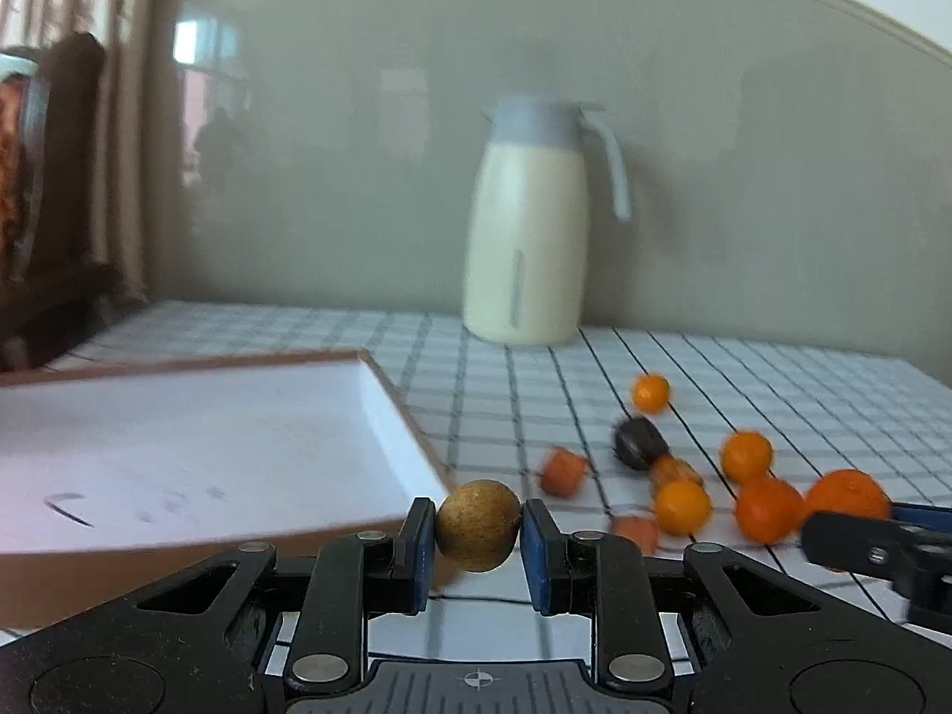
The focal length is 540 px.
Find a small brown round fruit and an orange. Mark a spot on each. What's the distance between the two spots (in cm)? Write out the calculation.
Small brown round fruit: at (477, 520), depth ≈ 12.9 cm
Orange: at (769, 507), depth ≈ 26.7 cm
Difference across the image ≈ 16.8 cm
Depth difference = 26.7 - 12.9 = 13.8 cm
Straight-line distance = √(difference across the image² + depth difference²) = √(16.8² + 13.8²) = 21.7 cm
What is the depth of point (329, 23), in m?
0.579
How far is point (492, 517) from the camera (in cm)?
12.9
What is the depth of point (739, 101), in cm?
60.5
